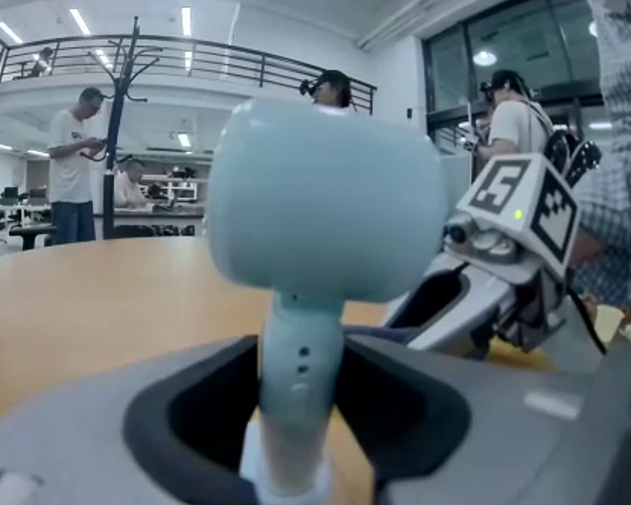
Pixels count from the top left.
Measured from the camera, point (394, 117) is 3810 mm away.
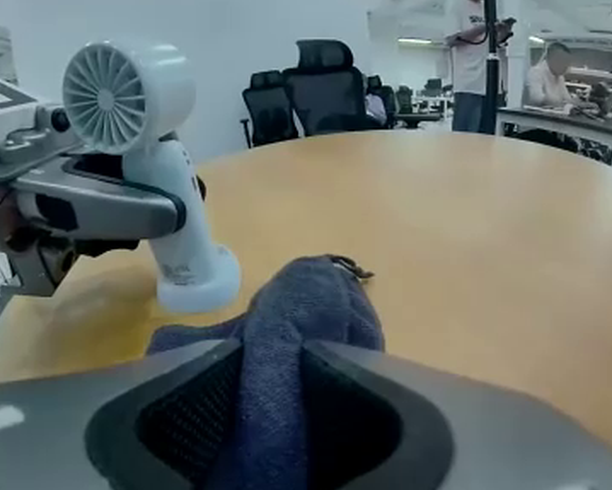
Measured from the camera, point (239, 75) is 2063 mm away.
